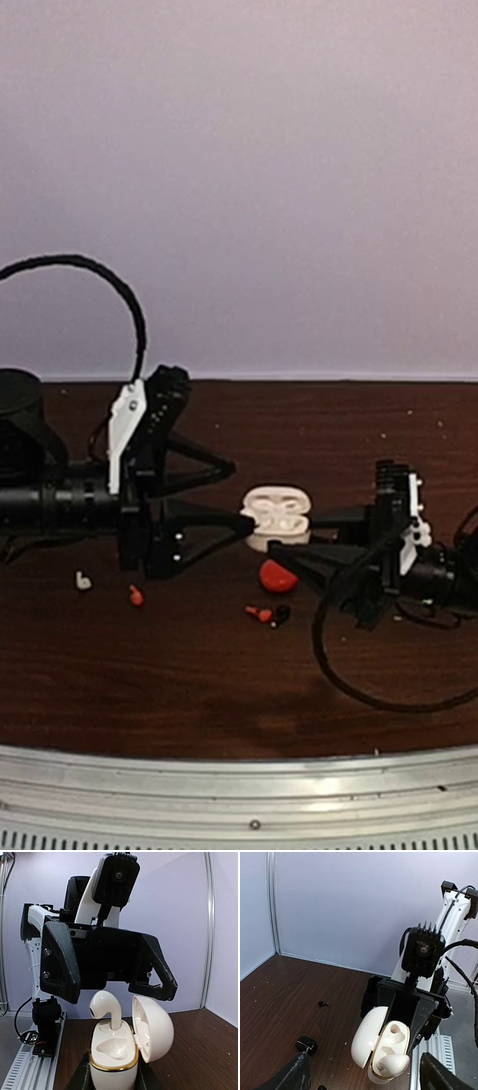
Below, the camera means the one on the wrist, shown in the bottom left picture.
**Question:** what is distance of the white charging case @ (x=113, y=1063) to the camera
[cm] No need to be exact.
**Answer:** roughly 6 cm

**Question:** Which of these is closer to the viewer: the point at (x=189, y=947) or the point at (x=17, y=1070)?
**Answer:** the point at (x=17, y=1070)

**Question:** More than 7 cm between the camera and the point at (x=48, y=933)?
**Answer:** yes

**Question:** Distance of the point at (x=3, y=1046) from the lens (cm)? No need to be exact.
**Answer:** roughly 41 cm

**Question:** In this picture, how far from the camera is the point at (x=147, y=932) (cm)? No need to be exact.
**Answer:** roughly 72 cm

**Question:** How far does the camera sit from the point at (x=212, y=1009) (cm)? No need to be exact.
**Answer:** roughly 79 cm

